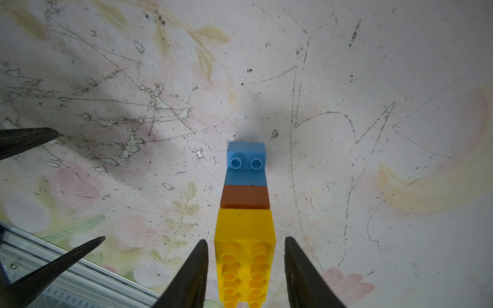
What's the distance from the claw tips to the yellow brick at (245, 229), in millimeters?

Roughly 11 mm

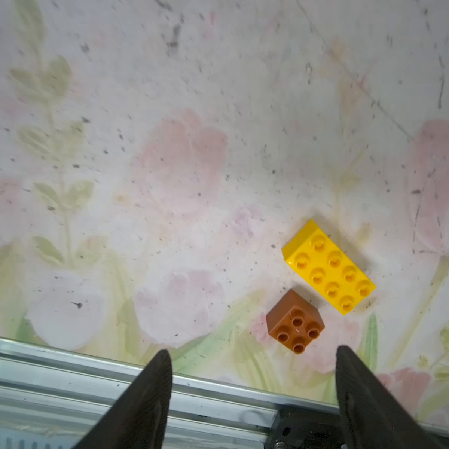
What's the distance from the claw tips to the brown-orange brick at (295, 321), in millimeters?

Roughly 102 mm

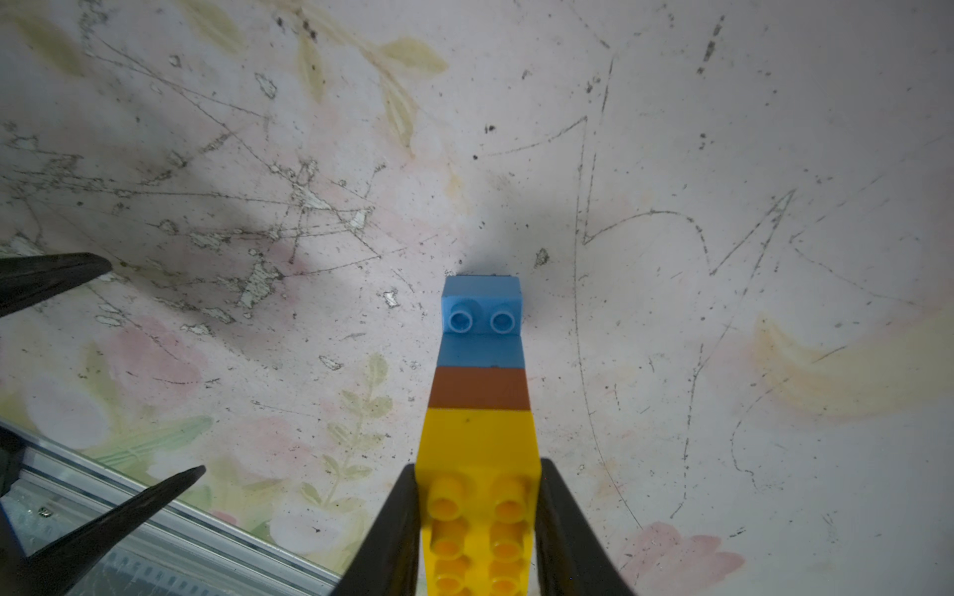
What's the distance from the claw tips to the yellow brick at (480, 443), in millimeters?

Roughly 14 mm

